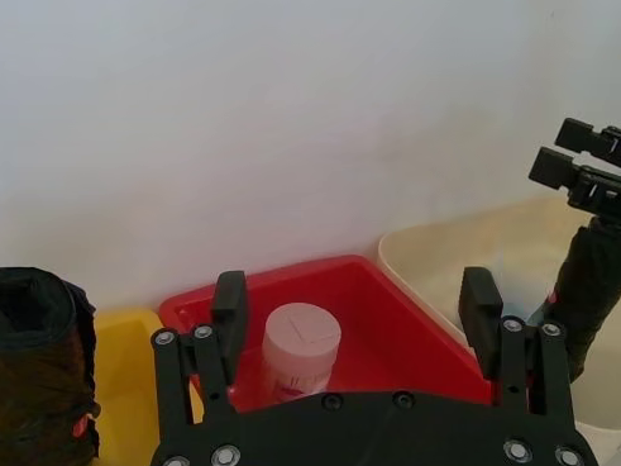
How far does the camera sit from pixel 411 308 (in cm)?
39.8

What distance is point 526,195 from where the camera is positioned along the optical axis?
0.62 metres

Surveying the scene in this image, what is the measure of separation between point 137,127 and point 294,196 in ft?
0.44

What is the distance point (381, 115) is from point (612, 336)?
0.39 meters

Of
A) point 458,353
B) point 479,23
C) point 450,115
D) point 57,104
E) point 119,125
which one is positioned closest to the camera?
point 57,104

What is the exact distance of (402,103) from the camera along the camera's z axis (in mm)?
401

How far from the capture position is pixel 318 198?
1.313 feet

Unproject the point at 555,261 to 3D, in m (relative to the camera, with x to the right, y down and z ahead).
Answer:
(0.349, 0.040, 0.685)

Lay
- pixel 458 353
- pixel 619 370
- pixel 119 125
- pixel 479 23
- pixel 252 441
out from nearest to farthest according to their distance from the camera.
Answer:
pixel 252 441 < pixel 119 125 < pixel 458 353 < pixel 479 23 < pixel 619 370

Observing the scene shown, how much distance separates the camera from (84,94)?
258mm

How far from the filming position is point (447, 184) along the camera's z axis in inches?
19.68

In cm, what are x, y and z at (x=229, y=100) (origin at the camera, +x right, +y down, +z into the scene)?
(-4.9, -8.1, 30.9)

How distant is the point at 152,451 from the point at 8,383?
166mm

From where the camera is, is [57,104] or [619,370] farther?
[619,370]

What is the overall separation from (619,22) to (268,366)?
0.50 m

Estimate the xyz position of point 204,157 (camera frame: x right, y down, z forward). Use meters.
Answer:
(-0.066, -0.047, 0.319)

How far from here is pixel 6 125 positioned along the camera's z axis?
24.4cm

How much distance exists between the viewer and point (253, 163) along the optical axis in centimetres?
34.4

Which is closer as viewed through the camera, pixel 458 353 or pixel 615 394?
pixel 458 353

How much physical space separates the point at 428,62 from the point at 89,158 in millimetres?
261

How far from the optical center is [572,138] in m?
0.30

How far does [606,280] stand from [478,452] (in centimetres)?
24.2
